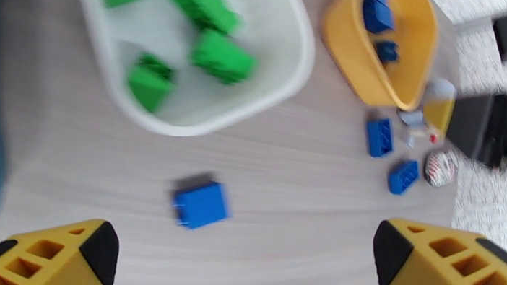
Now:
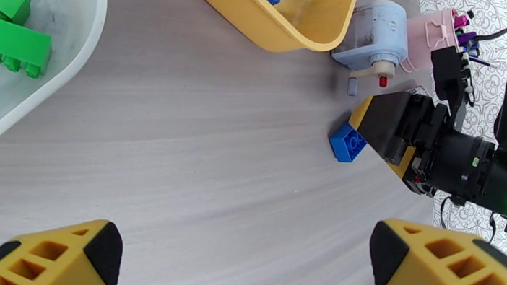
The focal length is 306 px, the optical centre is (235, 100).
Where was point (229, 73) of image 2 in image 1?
[339, 113]
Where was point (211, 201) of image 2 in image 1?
[314, 202]
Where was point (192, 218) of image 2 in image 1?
[300, 212]
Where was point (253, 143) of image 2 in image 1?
[344, 167]
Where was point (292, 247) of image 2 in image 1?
[351, 253]
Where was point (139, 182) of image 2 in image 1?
[276, 177]
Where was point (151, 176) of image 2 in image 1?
[284, 174]
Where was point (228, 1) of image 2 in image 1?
[353, 64]
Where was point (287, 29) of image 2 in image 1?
[389, 90]
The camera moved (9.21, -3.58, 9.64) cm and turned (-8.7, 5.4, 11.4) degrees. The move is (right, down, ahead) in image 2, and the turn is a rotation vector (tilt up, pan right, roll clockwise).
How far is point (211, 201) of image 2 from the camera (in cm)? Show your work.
Same point in image 1: (314, 202)
Lens distortion: too large to triangulate
Estimated depth ~ 24.1 cm
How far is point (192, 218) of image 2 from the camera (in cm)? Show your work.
Same point in image 1: (300, 212)
Lens distortion: too large to triangulate
Estimated depth ~ 22.9 cm
